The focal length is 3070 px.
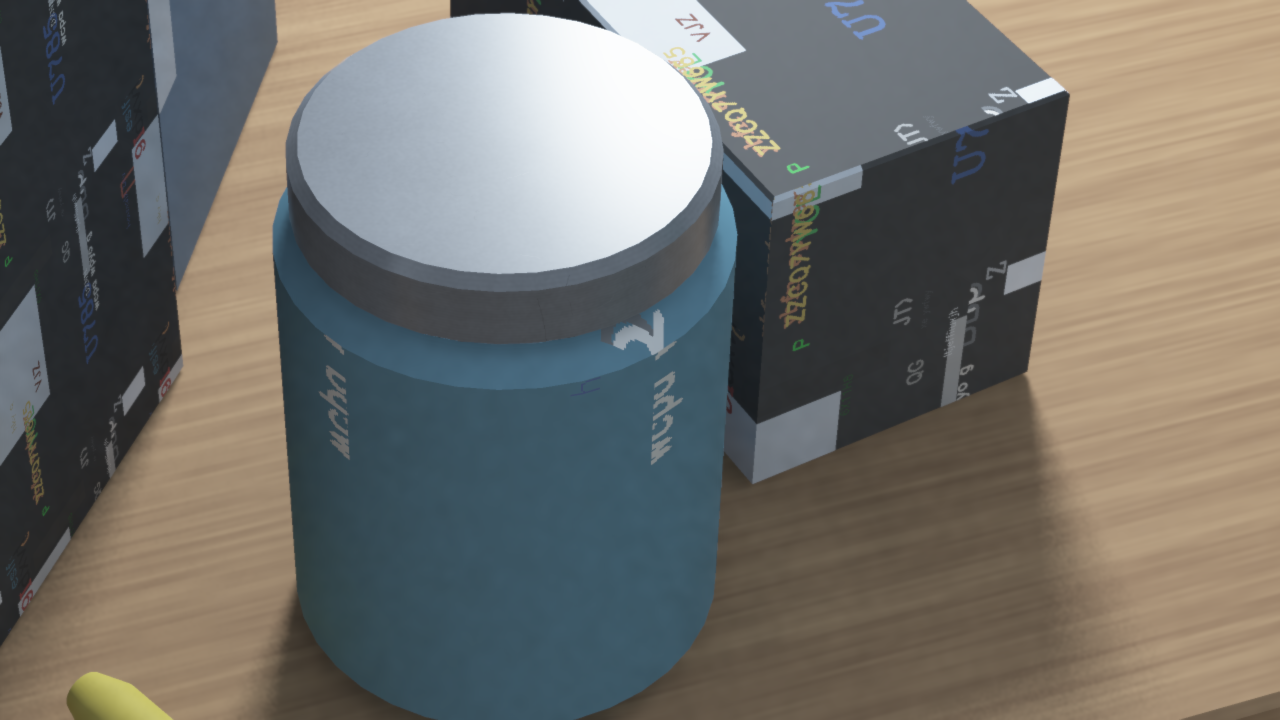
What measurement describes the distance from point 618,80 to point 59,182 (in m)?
0.102

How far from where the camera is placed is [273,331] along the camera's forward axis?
2.057 feet

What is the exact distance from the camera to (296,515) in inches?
21.40

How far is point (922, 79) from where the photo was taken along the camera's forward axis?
0.575m

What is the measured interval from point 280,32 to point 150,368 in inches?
5.00

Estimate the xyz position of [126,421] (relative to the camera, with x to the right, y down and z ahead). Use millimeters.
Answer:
(-100, 12, 595)

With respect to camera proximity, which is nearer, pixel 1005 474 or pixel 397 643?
pixel 397 643

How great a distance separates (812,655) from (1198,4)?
0.228 m

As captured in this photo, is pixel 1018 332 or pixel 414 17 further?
pixel 414 17

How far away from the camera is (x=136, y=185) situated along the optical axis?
1.876ft

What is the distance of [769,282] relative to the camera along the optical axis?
562 millimetres

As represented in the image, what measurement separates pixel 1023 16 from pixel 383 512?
0.858 ft

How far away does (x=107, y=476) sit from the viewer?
1.942 ft

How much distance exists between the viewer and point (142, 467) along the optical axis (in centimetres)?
59.7

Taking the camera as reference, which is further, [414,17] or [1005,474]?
[414,17]

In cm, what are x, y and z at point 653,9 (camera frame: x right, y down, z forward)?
(0.3, -6.7, 58.9)

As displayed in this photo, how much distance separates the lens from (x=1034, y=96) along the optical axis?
0.573 m
